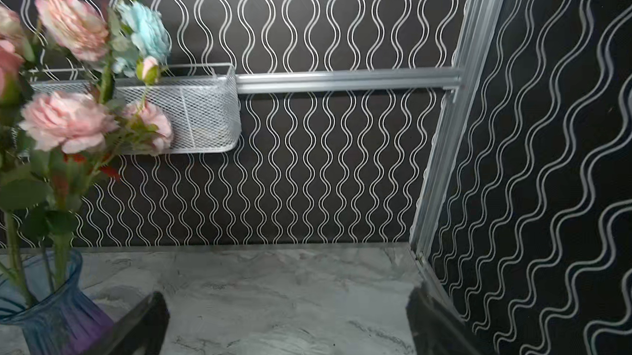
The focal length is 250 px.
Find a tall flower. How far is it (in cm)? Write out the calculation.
Pixel: (74, 23)
Opposite edges: (55, 39), (93, 8)
Span in the image = √((93 - 55)² + (39 - 8)²) = 49 px
Actual span ≈ 5.4 cm
Depth = focal length × actual span / span in the image = 250 × 5.4 / 49 = 27.6 cm
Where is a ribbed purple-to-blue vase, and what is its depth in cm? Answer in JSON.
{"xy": [62, 325], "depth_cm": 32.0}
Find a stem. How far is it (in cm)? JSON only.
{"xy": [15, 266], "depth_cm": 30.6}
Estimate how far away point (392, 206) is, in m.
0.624
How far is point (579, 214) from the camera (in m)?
0.296
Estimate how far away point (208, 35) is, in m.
0.473
